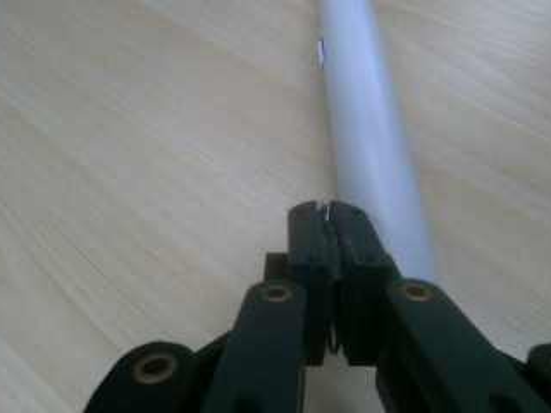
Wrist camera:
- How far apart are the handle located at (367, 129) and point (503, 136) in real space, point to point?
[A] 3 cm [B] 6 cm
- B
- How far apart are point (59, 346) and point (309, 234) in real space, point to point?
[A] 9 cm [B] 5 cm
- A
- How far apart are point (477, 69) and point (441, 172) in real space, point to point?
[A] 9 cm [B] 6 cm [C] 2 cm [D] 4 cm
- B
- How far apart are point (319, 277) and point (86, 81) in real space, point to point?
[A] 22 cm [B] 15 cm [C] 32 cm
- B
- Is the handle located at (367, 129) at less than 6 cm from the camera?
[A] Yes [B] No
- B
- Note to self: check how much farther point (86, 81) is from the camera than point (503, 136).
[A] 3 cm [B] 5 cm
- A
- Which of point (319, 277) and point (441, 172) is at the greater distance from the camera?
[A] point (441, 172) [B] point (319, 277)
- A
